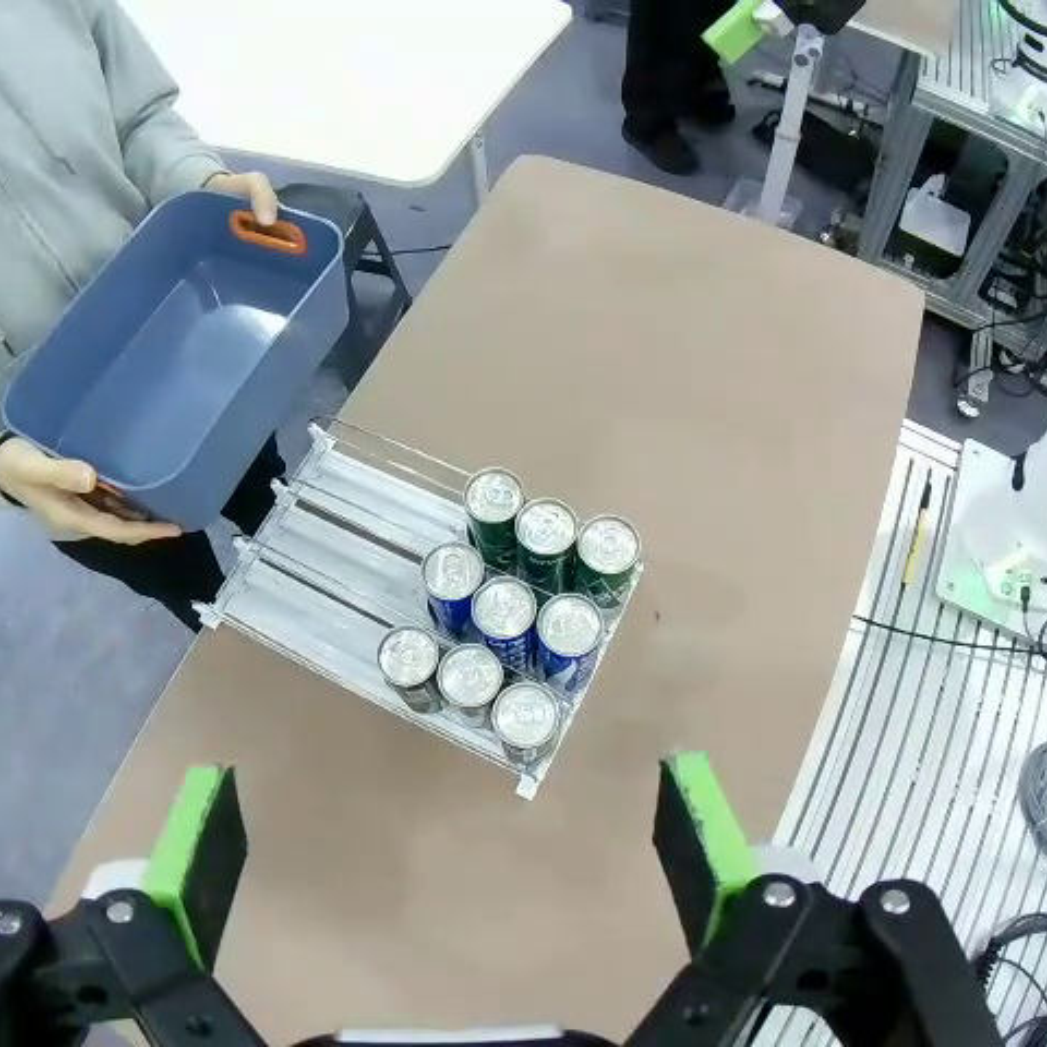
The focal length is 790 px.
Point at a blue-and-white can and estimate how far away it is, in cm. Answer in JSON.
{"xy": [570, 620], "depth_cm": 60.2}
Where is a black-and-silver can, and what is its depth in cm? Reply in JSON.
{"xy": [411, 648], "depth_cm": 62.6}
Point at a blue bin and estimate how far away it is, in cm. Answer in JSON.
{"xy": [182, 354], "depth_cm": 67.6}
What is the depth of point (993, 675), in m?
0.80
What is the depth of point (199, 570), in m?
1.07
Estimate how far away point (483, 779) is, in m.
0.70
